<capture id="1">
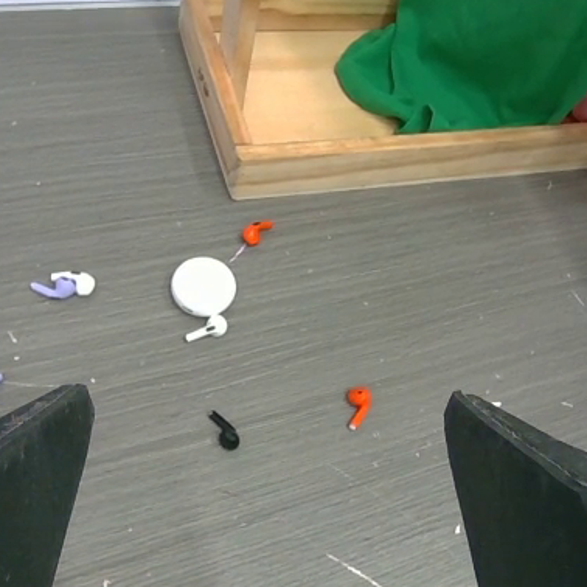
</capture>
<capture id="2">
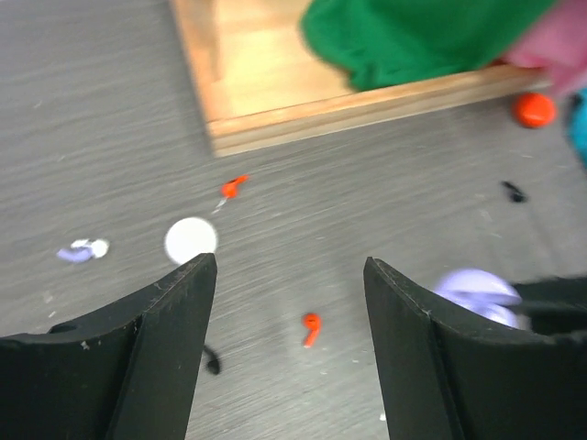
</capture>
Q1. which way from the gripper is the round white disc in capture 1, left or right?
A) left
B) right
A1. A

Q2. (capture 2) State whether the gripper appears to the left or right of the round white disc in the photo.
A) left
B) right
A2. B

